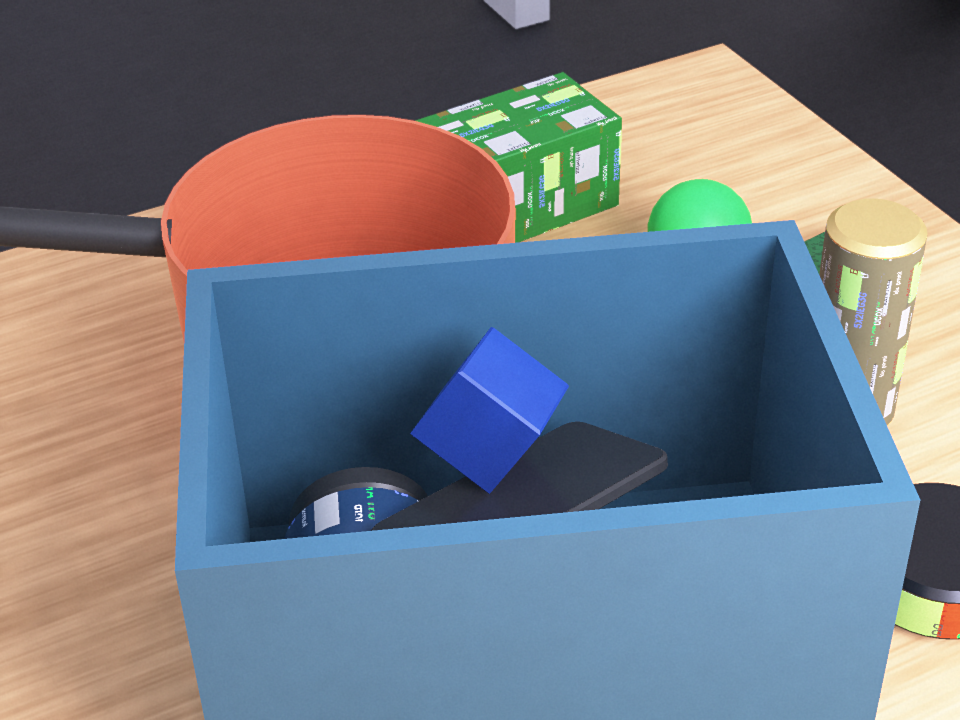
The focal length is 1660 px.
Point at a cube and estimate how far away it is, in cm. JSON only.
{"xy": [490, 410], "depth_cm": 77.3}
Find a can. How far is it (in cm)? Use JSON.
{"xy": [875, 286], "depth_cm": 88.0}
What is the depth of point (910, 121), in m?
2.545
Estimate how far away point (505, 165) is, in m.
1.063
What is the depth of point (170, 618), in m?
0.859
